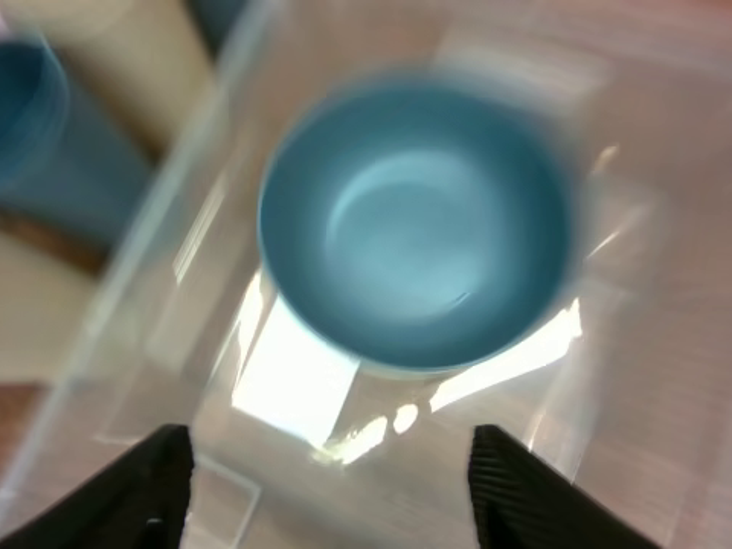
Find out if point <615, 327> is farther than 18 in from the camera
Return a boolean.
False

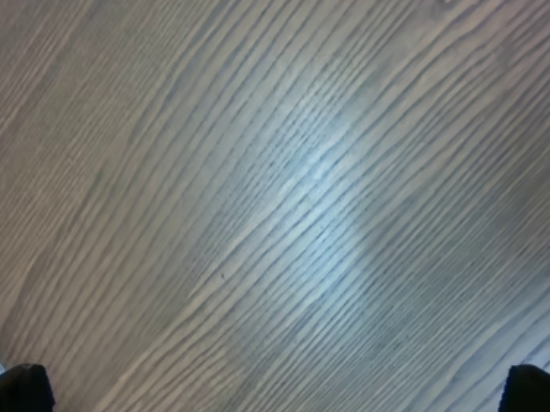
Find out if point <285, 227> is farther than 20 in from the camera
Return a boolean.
False

